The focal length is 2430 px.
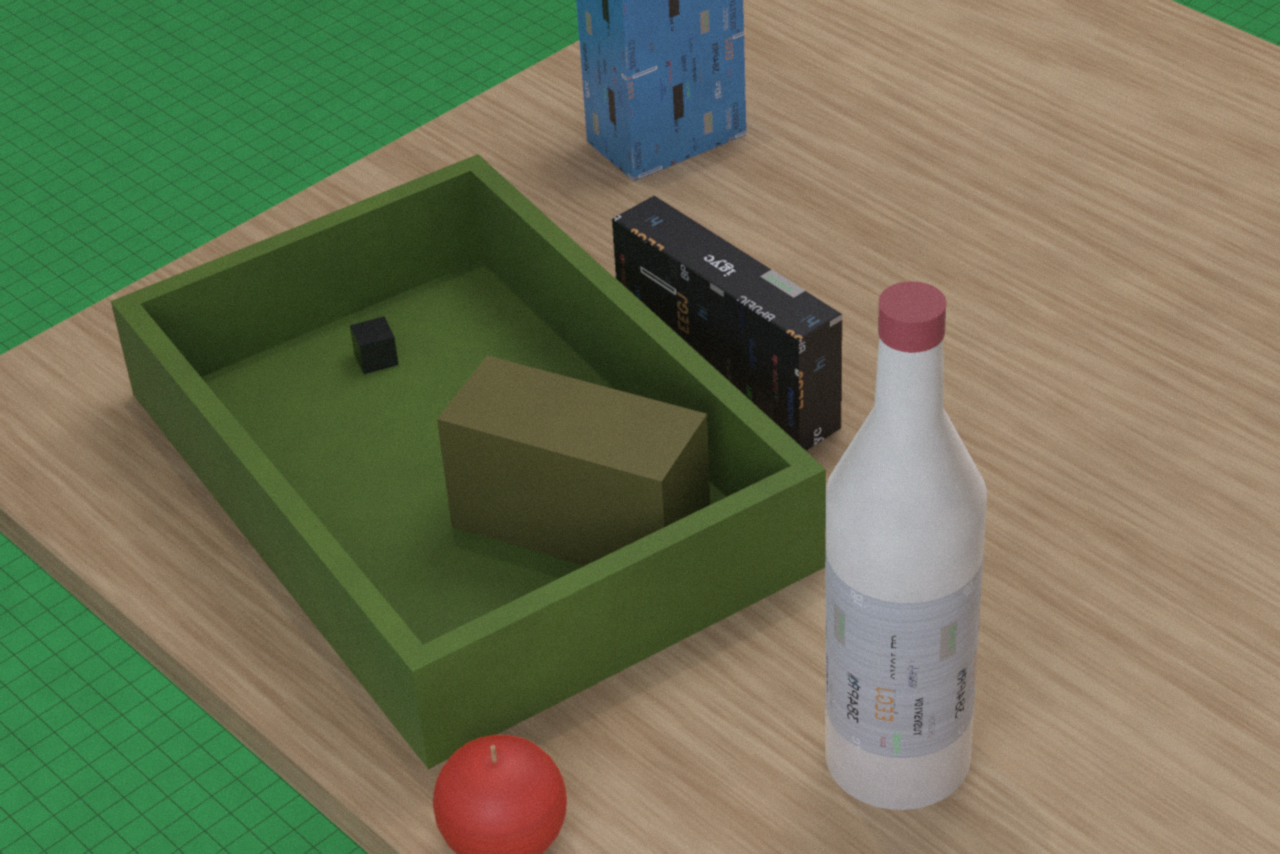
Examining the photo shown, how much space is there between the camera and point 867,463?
3.678 ft

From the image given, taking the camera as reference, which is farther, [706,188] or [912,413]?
[706,188]

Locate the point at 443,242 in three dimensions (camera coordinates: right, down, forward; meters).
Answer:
(-0.128, -0.121, 1.585)

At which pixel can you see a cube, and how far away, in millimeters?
[374,345], 1516 millimeters

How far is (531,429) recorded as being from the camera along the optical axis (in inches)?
53.23

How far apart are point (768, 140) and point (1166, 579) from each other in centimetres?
49.4

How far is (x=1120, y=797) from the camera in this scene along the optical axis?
1244 mm

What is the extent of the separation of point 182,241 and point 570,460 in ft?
6.125

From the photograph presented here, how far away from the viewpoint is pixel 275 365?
1.538 m

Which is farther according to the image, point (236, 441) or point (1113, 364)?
point (1113, 364)

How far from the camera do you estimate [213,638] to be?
4.468ft

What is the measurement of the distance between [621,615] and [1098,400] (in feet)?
1.179

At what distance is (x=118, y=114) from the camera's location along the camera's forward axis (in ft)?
10.936

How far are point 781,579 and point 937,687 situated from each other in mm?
192

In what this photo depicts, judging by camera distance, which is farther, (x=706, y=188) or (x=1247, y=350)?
(x=706, y=188)

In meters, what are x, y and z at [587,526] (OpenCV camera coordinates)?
(-0.030, 0.056, 1.364)

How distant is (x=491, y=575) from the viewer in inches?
54.53

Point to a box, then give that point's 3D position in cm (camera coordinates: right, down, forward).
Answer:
(736,316), at (5.7, -6.5, 143.5)

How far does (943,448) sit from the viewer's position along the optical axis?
111.4 cm
